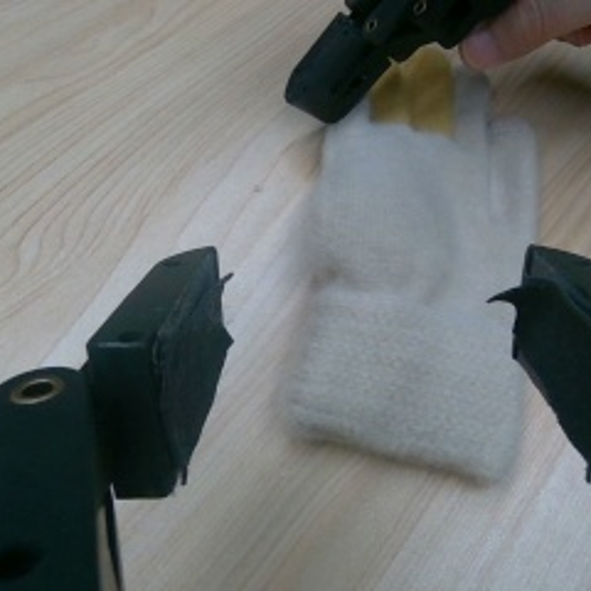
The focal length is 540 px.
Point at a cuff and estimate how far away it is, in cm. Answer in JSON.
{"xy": [405, 370], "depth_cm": 17.2}
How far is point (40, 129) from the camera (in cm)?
22.9
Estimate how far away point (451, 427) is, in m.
0.167
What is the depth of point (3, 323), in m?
0.185
